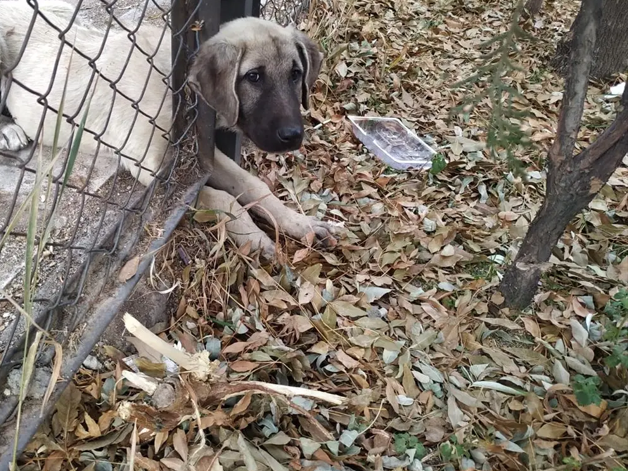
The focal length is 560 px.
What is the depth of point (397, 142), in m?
1.05
